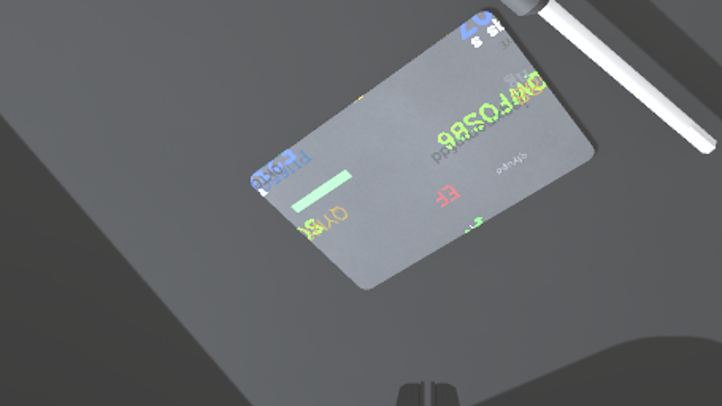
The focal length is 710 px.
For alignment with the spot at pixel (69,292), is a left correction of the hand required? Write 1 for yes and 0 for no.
1
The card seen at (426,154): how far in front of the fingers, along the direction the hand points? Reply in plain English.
In the gripper's forward direction, the gap from the tips to the card seen at (426,154) measures 87 mm.
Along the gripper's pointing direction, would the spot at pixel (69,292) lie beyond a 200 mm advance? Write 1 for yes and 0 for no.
0
